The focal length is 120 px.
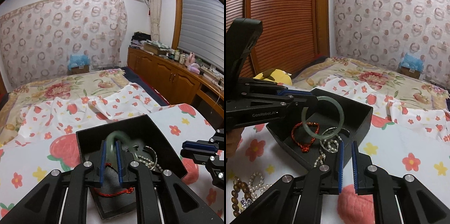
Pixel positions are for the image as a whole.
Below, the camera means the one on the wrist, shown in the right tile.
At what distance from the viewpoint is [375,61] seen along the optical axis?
1844mm

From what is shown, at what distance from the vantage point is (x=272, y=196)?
0.05 metres

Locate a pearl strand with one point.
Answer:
[328, 145]

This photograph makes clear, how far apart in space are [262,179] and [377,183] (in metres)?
0.19

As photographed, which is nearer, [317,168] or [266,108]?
[317,168]

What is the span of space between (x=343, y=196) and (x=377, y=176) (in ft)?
0.34

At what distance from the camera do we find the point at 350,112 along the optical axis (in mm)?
216

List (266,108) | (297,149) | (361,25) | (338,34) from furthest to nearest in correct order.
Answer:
1. (338,34)
2. (361,25)
3. (297,149)
4. (266,108)

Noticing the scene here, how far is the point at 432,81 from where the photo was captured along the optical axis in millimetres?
1401

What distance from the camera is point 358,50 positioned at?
189.3 cm

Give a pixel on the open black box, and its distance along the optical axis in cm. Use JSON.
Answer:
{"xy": [363, 124], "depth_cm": 16.5}

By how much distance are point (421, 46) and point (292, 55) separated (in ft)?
5.70

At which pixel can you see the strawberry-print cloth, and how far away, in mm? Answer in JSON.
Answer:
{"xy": [406, 139], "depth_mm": 196}

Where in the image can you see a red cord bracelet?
(306, 135)

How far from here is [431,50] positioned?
1.19 m

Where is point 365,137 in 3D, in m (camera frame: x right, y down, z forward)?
(0.050, 0.046, 0.211)

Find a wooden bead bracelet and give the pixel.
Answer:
[235,194]

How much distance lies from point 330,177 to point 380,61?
2070mm

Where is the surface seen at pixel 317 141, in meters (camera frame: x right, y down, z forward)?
(-0.037, 0.053, 0.210)

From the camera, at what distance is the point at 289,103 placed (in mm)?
132

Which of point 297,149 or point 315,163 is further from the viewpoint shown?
point 297,149

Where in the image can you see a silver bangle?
(331,130)

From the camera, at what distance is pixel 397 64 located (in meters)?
1.67
